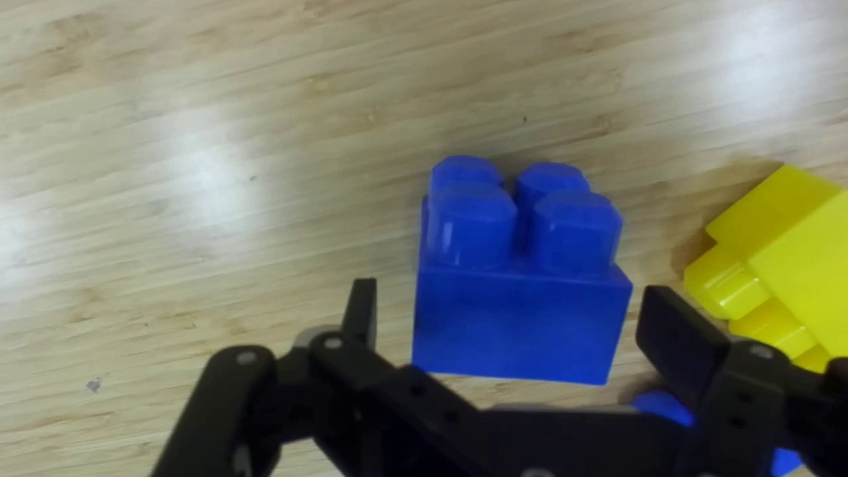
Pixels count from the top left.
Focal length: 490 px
Operator: Compute the norm of the vector from the square blue block seen at <521, 325> to the table seen at <199, 87>.
Robot: 144 millimeters.
Operator: Between the square blue block seen at <521, 325> and the table seen at <199, 87>, which is at greater depth?
Robot: The table.
